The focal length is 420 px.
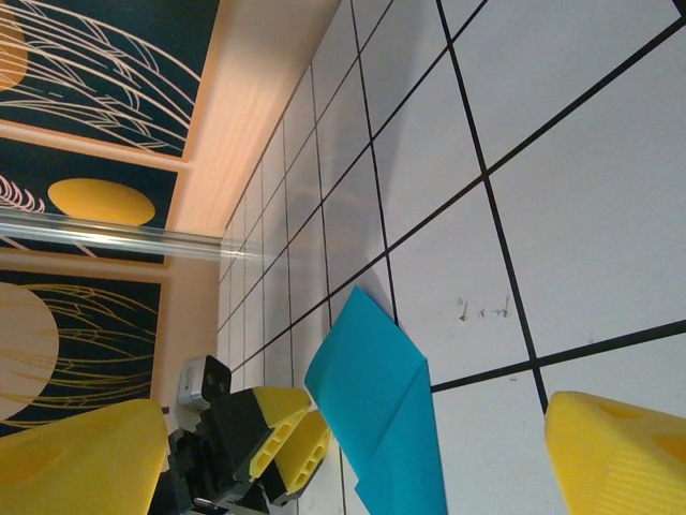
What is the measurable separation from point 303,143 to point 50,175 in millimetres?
496

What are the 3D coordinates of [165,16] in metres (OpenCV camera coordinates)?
(-0.200, -0.277, 0.473)

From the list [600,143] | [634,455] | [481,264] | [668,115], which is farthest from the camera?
[481,264]

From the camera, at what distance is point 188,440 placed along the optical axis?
0.298 m

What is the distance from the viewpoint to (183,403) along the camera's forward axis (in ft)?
1.122

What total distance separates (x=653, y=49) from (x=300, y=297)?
353 millimetres

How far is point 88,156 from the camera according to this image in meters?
0.673

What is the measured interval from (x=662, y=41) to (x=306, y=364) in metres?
0.354

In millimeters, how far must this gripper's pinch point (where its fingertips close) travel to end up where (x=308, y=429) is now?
264

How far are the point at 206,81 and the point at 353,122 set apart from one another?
0.281 m

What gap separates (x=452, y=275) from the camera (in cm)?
24.0

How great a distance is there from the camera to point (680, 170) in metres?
0.144

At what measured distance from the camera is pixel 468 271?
22.9 cm

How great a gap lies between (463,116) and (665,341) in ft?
0.520

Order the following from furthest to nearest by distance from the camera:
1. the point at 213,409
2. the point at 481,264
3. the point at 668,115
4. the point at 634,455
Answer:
1. the point at 213,409
2. the point at 481,264
3. the point at 668,115
4. the point at 634,455

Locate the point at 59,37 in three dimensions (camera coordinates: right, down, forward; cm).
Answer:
(-32.9, -26.2, 48.8)

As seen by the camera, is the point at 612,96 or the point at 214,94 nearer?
the point at 612,96

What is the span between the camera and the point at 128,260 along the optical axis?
0.882 metres

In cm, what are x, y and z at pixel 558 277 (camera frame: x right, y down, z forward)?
(9.3, 0.7, 18.0)

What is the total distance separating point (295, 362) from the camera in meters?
0.444

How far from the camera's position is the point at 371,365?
0.295 metres

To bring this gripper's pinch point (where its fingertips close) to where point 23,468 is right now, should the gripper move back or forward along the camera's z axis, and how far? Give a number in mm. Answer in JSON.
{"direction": "back", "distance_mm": 22}

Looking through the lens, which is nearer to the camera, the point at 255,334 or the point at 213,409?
the point at 213,409

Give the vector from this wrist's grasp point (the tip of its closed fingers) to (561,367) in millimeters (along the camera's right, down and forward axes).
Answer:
(89, 9, 82)

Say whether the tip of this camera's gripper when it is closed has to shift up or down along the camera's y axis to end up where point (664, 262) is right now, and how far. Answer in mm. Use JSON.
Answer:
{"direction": "up", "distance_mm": 34}

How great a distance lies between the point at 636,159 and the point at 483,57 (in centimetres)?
11.5

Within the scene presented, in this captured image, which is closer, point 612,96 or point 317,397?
point 612,96
